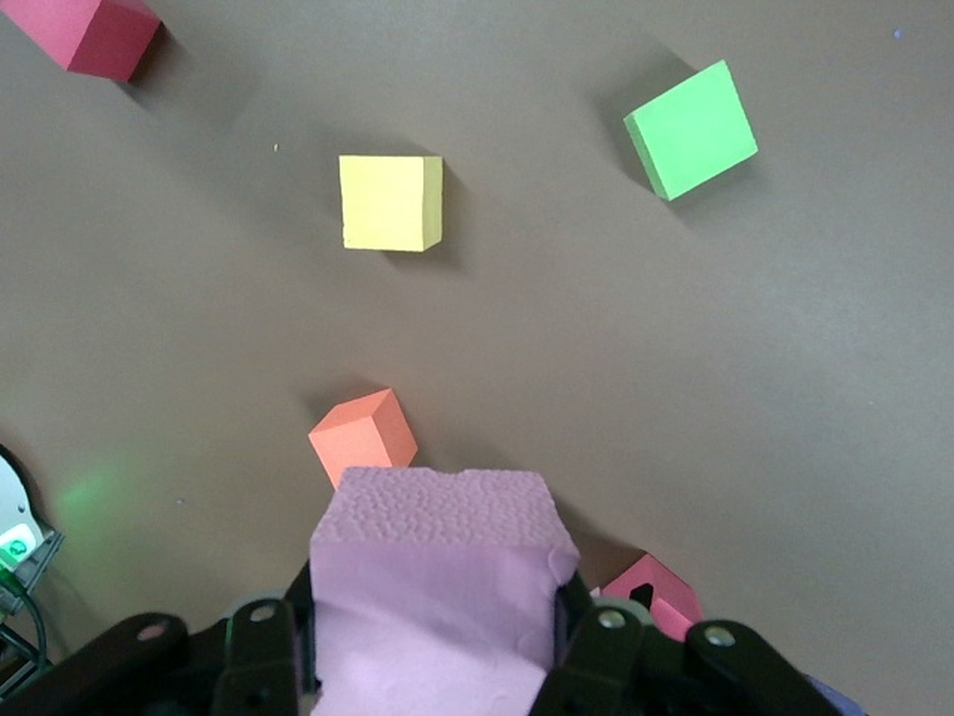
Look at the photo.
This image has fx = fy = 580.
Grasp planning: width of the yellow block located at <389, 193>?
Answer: 71 millimeters
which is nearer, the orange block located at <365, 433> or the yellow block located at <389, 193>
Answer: the yellow block
